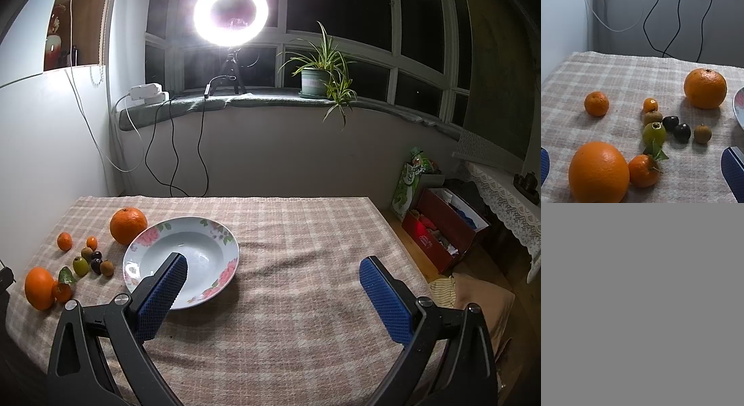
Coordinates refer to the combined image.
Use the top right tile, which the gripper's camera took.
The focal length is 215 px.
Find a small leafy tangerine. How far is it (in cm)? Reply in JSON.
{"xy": [644, 170], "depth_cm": 22.3}
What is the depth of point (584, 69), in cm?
44.6
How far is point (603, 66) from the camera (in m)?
0.456
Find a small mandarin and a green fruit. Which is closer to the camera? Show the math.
Small mandarin: pixel (596, 103), depth ≈ 32.2 cm
Green fruit: pixel (654, 133), depth ≈ 27.7 cm
Compare the depths: 27.7 < 32.2
Closer to the camera: green fruit
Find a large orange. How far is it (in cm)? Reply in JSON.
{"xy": [598, 174], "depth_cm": 18.5}
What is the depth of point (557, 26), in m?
0.469
